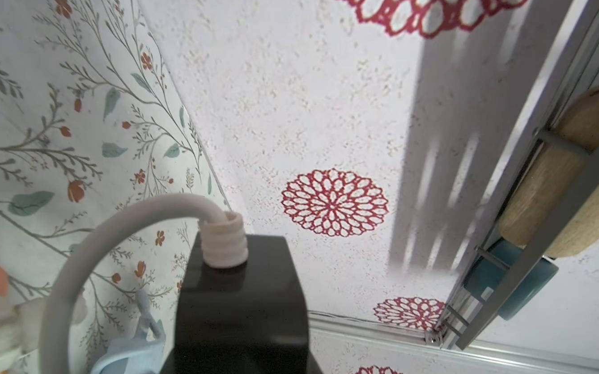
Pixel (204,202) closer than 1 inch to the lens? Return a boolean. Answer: false
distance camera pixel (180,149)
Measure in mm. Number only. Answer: 325
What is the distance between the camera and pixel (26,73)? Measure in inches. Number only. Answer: 6.4
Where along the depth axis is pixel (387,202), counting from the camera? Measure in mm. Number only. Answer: 490
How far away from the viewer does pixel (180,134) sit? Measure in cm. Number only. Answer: 32.5
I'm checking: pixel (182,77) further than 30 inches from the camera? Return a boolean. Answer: false
